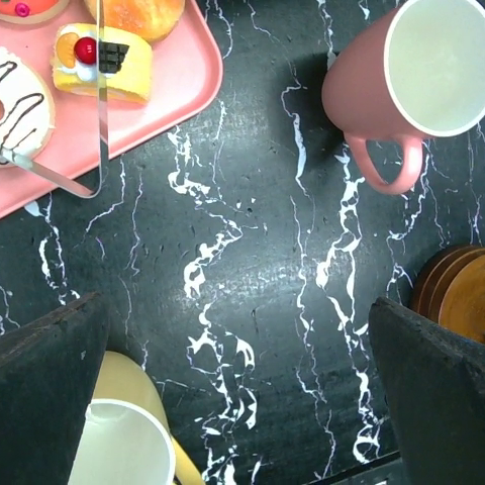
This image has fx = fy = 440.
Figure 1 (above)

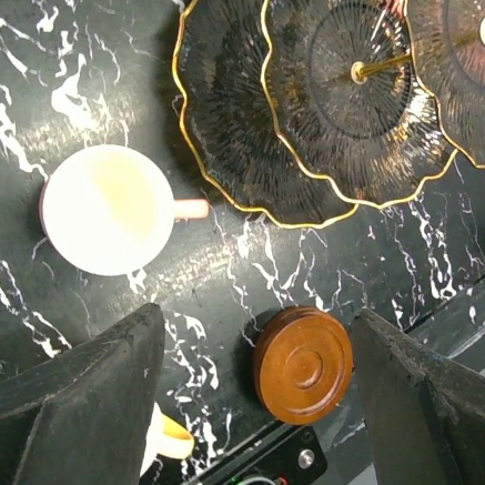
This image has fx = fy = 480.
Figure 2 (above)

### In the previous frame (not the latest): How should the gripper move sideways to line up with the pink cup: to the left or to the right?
Right.

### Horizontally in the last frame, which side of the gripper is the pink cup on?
Left.

